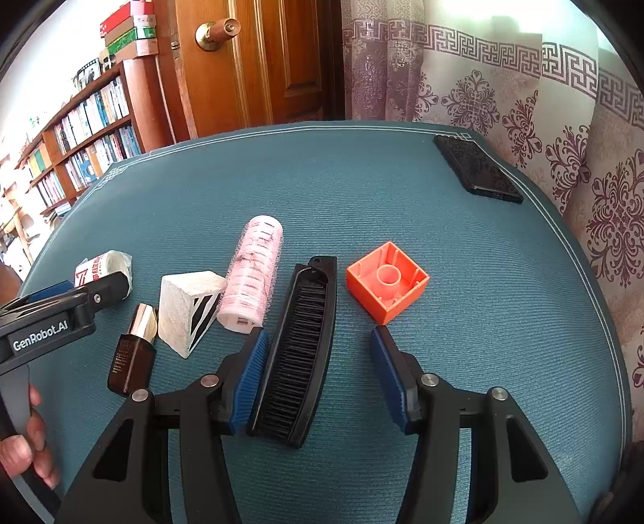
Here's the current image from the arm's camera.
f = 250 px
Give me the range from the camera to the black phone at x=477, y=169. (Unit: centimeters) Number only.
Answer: 23.0
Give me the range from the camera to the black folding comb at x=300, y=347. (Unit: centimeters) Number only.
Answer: 11.0
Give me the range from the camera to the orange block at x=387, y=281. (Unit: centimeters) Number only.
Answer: 12.6
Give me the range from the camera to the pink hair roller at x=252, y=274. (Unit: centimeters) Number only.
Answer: 12.5
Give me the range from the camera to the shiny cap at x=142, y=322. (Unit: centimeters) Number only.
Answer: 11.8
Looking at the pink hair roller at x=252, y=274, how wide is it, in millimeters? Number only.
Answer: 27
